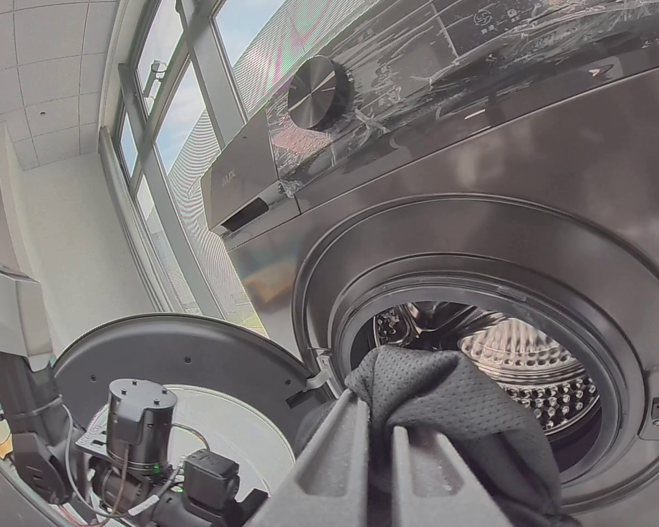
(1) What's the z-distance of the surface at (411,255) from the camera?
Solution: about 229 millimetres
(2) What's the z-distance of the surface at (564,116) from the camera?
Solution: about 111 millimetres
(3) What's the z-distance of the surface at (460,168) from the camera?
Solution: about 165 millimetres
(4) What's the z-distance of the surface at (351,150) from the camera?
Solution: about 209 millimetres
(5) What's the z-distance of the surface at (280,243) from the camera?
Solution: about 330 millimetres
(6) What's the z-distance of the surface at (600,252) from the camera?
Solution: about 128 millimetres
